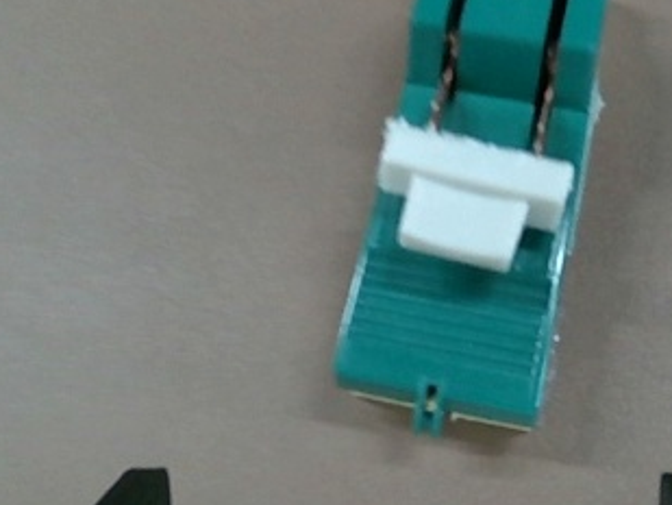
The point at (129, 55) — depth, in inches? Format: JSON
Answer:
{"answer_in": 9.6}
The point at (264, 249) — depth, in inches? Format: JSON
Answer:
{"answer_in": 8.6}
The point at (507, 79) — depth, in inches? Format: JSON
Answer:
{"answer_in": 7.1}
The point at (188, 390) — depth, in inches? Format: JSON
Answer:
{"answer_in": 8.3}
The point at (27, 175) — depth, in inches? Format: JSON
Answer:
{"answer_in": 9.4}
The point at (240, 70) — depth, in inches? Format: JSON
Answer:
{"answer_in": 9.4}
